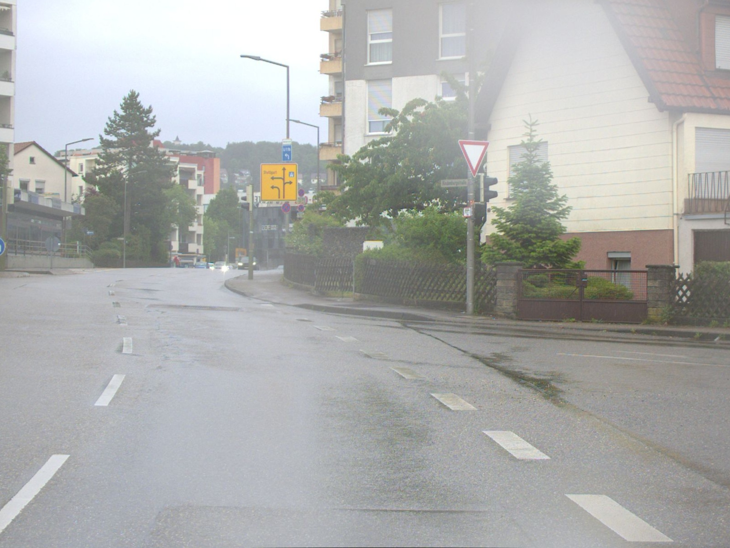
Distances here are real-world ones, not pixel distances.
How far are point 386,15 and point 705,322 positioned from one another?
1524 inches

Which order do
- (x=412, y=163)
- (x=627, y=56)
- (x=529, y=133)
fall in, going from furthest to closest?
(x=412, y=163) > (x=529, y=133) > (x=627, y=56)

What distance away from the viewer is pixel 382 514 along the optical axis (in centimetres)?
883

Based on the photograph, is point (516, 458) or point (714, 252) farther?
point (714, 252)

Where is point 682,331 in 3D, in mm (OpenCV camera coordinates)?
(5426, 981, 26712)

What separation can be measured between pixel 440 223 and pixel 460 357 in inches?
659

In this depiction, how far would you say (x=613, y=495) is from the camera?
9723mm

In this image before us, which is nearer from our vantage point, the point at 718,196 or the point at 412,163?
the point at 718,196

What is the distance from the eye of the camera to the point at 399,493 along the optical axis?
9.75 meters

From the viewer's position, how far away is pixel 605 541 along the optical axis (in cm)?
829

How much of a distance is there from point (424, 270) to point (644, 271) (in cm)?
577

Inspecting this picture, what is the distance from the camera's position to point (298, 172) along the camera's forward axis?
62390 mm

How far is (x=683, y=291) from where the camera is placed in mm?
28678

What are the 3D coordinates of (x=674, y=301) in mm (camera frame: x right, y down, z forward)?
(5698, 509, 28747)

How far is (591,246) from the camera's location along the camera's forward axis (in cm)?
3190

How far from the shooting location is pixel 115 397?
14.4 meters

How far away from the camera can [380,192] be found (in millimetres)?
41857

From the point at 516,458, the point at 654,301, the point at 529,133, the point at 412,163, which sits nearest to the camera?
the point at 516,458

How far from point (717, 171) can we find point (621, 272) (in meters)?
3.24

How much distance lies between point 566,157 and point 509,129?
2703 millimetres

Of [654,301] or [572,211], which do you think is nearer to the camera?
[654,301]

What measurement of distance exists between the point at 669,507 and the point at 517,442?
2.86 m

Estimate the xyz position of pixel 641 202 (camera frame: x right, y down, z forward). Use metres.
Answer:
(6.00, -1.55, 33.93)
